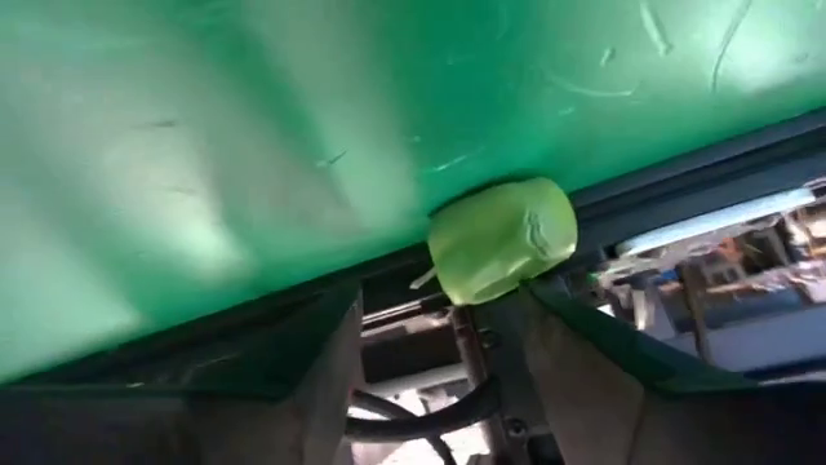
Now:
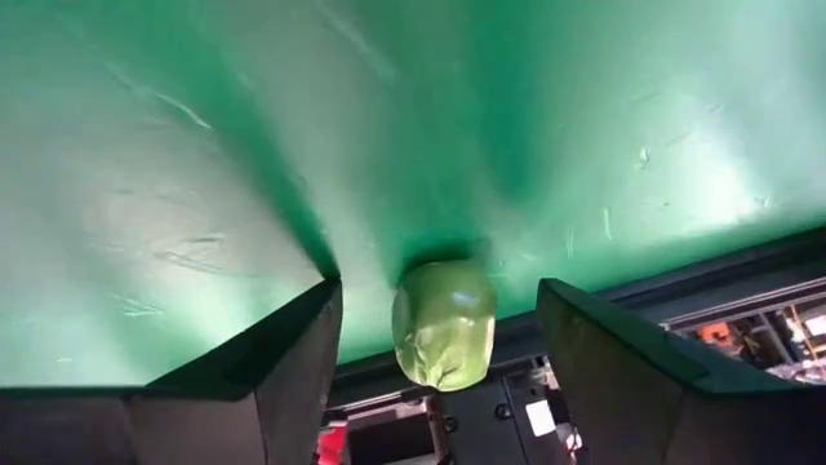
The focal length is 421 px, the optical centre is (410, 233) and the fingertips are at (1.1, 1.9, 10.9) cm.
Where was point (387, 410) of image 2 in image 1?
[402, 324]
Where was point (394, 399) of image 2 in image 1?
[414, 310]
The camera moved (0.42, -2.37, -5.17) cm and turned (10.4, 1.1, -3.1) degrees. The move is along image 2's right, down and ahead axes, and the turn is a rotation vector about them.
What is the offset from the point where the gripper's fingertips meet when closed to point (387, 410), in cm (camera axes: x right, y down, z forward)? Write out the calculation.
Match in image 1: (402, 324)
Lens distortion: small
Corrected for the turn = (402, 324) rotated by (-10.4, -1.1, 3.1) degrees = (386, 407)
Disparity in y = 407 - 410 = -3 px, too small to triangulate
Depth ≈ 17.6 cm
Right of the camera = (x - centre x) × depth / focal length = (387 - 410) × 17.6 / 421 = -1.0 cm
Down from the camera = (y - centre y) × depth / focal length = (410 - 233) × 17.6 / 421 = 7.4 cm
From the fingertips = (right, down, depth) - fingertips = (-1.0, 7.4, 17.6) - (1.1, 1.9, 10.9) = (-2.1, 5.5, 6.7) cm
Between the fingers? no
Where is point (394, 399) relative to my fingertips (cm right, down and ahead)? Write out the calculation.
Match in image 1: (414, 310)
Lens distortion: small, but the point shifts too little to triangulate reliably
Depth ≈ 17.6 cm
Right of the camera = (x - centre x) × depth / focal length = (394 - 410) × 17.6 / 421 = -0.7 cm
Down from the camera = (y - centre y) × depth / focal length = (399 - 233) × 17.6 / 421 = 6.9 cm
From the fingertips = (right, down, depth) - fingertips = (-0.7, 6.9, 17.6) - (1.1, 1.9, 10.9) = (-1.8, 5.0, 6.7) cm
Between the fingers? no
